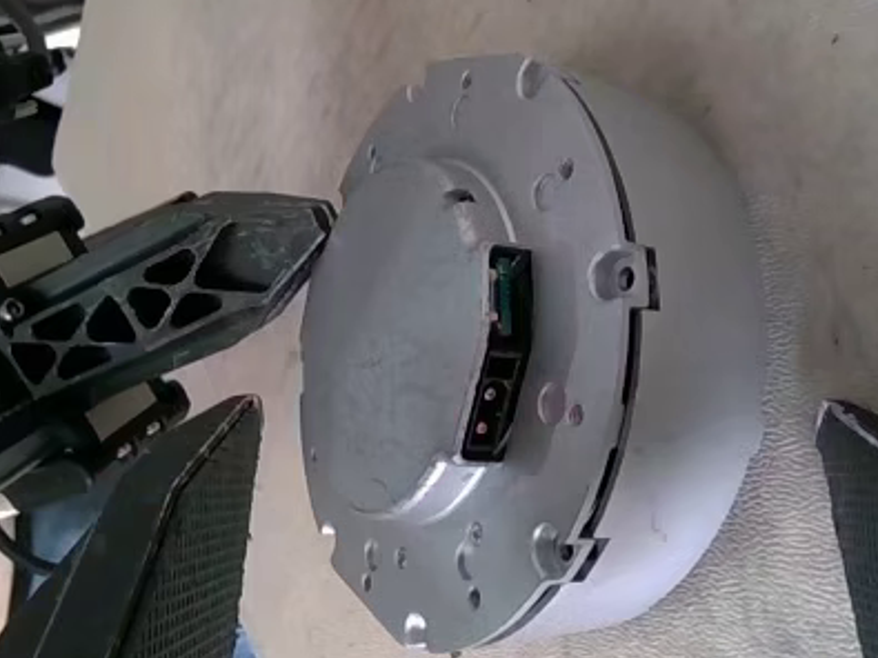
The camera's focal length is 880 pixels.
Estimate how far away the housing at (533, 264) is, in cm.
11.2
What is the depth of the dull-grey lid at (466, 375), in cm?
12.3
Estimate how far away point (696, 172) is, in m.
0.120
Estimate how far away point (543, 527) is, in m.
0.102
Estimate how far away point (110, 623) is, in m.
0.065
